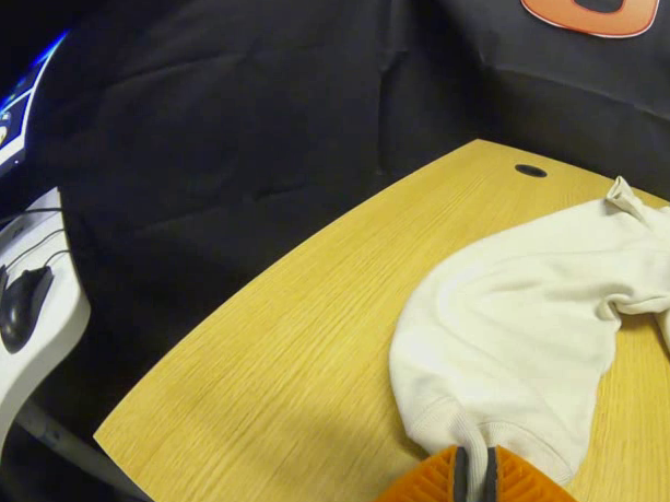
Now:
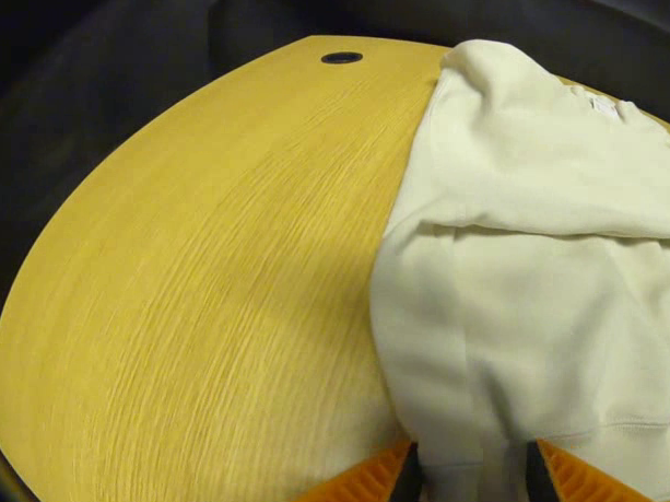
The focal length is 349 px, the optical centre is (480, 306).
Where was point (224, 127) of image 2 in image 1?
[496, 206]
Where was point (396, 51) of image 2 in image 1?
[567, 173]
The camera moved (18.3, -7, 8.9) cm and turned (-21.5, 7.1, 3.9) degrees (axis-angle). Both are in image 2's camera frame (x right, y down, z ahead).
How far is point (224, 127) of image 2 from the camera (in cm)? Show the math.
In image 1: (496, 206)
Lens distortion: too large to triangulate
Depth ≈ 20.1 cm
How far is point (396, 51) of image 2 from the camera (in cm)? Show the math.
In image 1: (567, 173)
Lens distortion: too large to triangulate
Depth ≈ 34.2 cm
